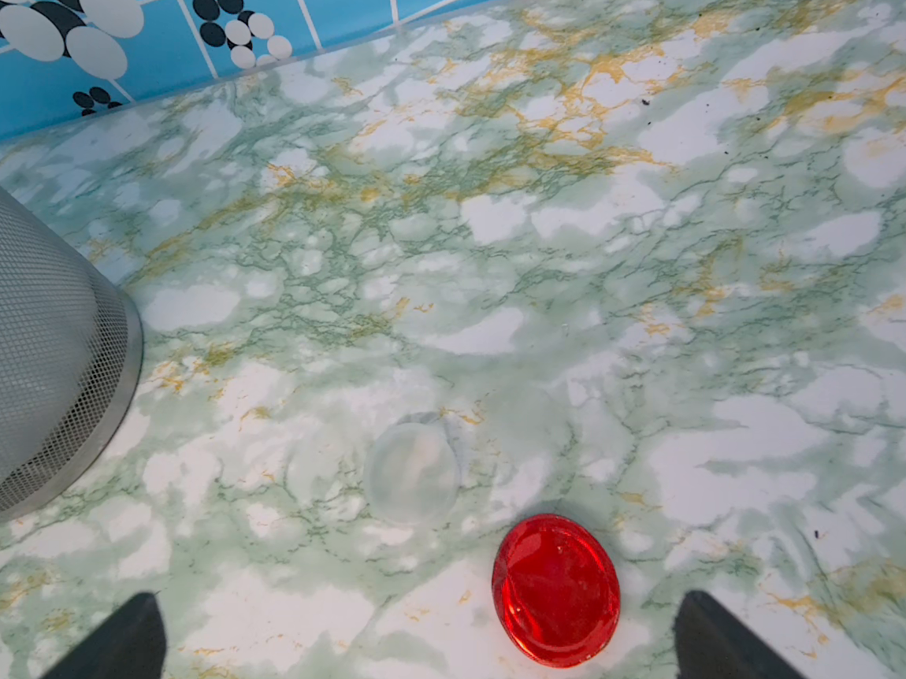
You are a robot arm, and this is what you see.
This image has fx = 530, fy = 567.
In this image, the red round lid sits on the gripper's right.
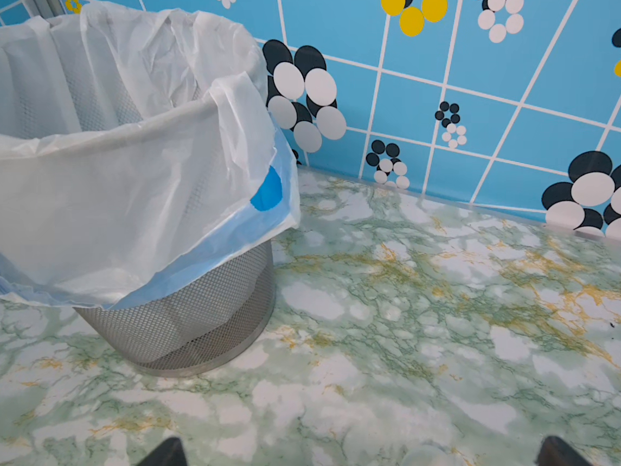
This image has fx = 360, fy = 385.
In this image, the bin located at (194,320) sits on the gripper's left.
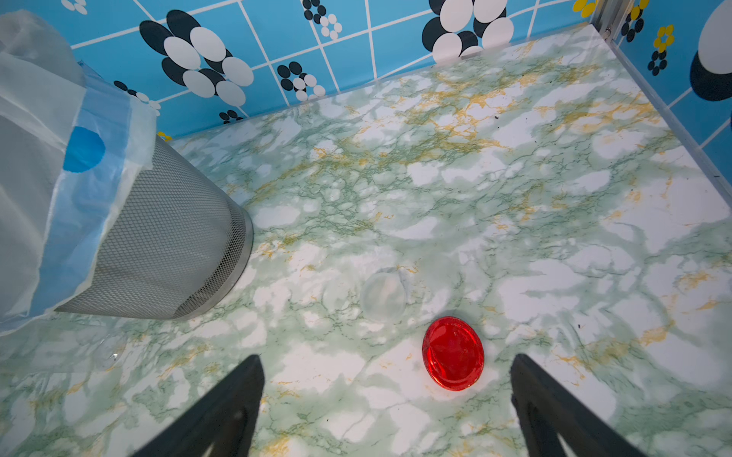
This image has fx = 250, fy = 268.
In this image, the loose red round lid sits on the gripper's right.
